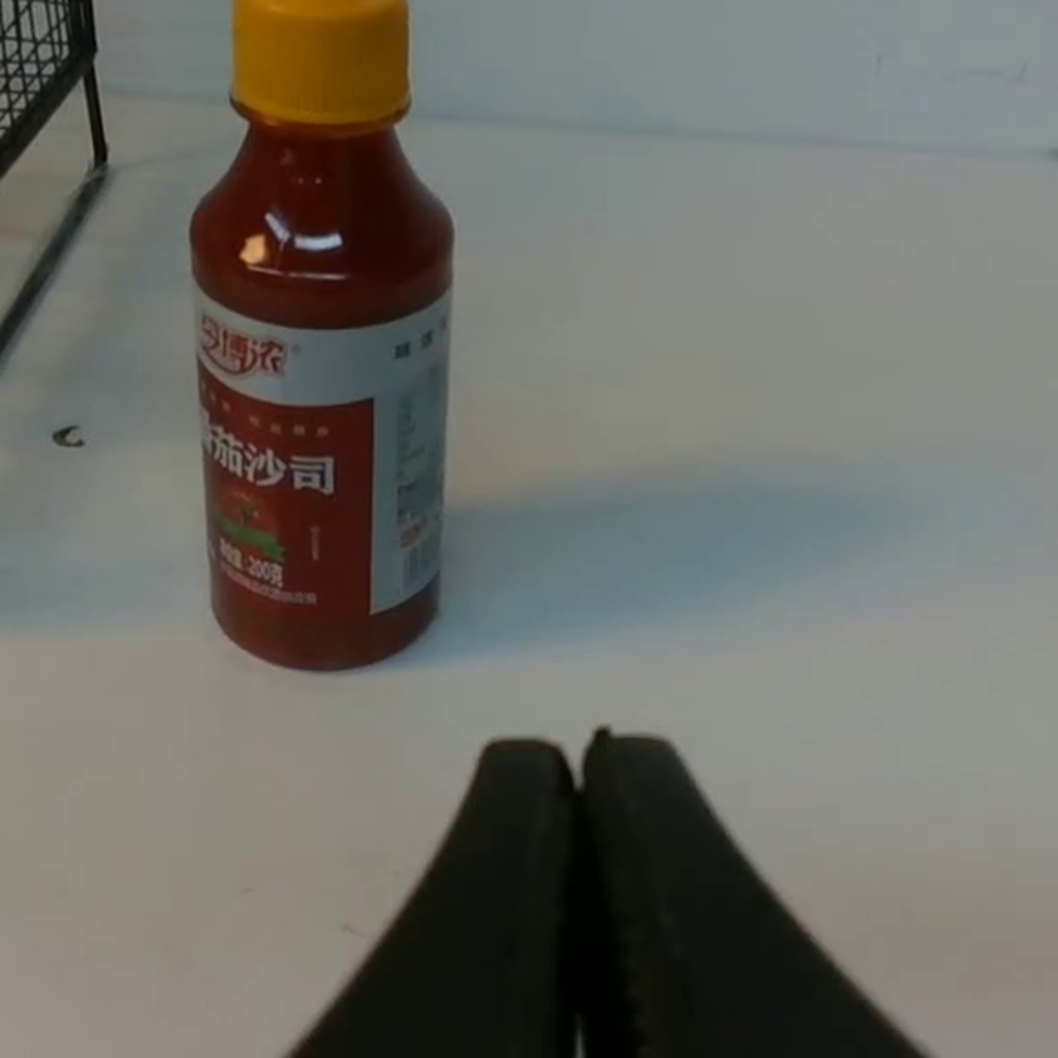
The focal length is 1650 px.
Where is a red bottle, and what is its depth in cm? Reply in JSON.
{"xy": [321, 346], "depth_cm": 30.2}
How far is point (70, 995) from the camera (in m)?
0.288
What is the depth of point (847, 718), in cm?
35.2
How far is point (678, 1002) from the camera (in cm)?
8.0
